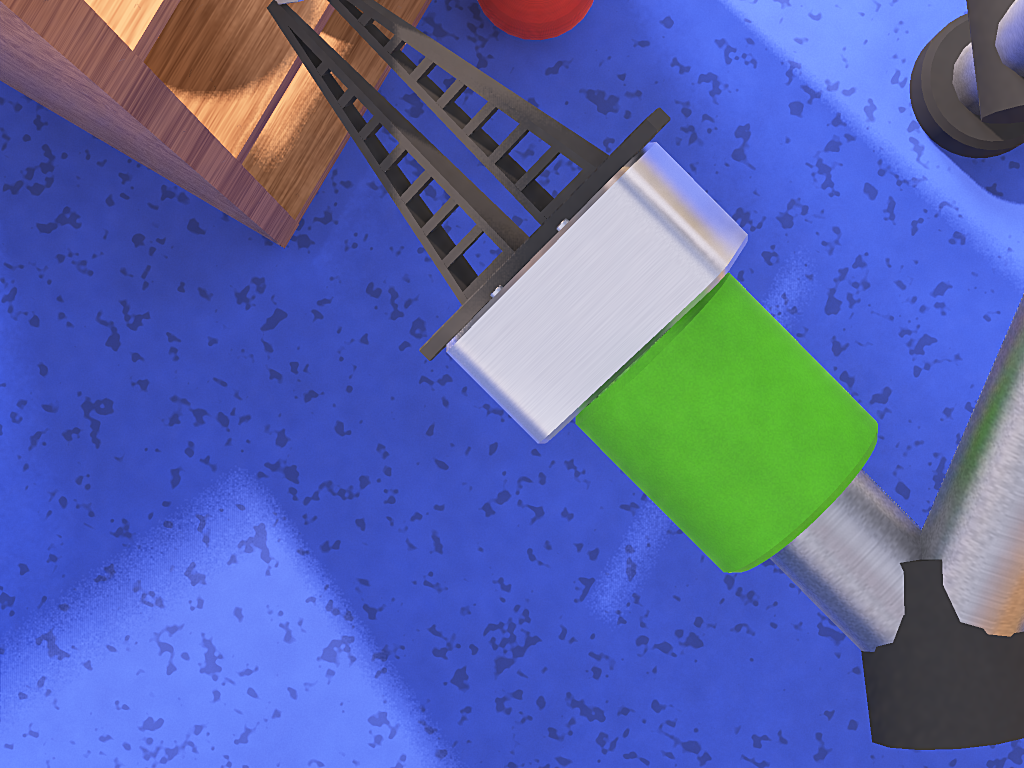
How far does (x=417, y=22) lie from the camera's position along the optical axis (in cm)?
95.8

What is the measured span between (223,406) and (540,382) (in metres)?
0.407

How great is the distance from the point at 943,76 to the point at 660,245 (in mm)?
430

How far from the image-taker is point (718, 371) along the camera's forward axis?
1.846ft

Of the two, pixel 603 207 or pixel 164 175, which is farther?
pixel 164 175

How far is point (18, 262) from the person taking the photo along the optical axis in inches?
37.64

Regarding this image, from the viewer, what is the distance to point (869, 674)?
598mm

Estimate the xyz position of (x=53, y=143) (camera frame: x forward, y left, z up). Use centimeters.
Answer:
(95.8, 25.5, 13.4)

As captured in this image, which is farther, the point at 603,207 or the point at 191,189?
the point at 191,189

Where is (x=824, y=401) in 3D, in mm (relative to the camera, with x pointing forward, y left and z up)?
(574, -104, -6)

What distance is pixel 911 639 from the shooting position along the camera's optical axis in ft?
1.902

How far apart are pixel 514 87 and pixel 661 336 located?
0.423m

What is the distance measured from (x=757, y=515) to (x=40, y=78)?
33.3cm

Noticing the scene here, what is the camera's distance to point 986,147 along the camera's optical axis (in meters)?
0.927

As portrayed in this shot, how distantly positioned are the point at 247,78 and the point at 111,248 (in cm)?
24.9

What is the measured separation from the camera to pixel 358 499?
0.952m

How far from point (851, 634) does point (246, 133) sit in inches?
13.17

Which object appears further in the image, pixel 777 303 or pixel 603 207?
pixel 777 303

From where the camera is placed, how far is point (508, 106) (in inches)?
22.70

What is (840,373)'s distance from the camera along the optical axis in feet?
3.131

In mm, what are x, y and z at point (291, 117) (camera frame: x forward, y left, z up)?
(943, 121, 146)
